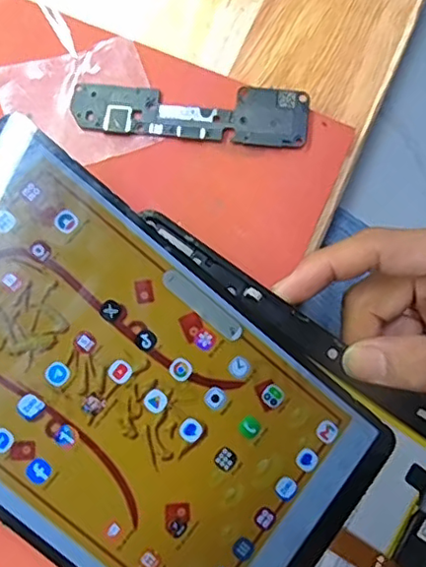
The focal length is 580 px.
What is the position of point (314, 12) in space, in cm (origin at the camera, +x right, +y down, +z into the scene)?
(5.0, -13.6, 29.9)

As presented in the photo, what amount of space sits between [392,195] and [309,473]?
939 millimetres

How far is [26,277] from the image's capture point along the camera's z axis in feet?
0.716

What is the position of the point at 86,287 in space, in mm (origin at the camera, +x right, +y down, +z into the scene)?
(-49, 2, 223)

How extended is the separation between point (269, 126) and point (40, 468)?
17.7cm

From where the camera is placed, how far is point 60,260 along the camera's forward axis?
222 millimetres

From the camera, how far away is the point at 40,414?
21.3 centimetres

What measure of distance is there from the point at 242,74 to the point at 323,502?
0.200 metres

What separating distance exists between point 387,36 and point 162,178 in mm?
135

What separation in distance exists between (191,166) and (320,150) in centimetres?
6.0

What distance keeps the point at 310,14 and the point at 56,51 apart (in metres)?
0.127

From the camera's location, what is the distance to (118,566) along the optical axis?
0.213 m

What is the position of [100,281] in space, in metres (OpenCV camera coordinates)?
(-0.044, -0.001, 0.225)

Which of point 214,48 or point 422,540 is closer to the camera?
point 422,540

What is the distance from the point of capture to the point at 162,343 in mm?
228

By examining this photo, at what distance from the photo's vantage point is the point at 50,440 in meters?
0.213

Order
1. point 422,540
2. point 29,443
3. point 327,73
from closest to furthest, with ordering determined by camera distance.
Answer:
point 29,443
point 422,540
point 327,73

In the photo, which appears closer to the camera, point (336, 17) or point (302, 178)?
point (302, 178)

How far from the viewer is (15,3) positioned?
0.942 ft

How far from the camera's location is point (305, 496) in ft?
0.767

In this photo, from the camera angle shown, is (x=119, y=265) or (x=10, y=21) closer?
(x=119, y=265)

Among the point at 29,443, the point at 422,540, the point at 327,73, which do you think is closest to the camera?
the point at 29,443

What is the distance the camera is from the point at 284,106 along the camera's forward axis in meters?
0.274
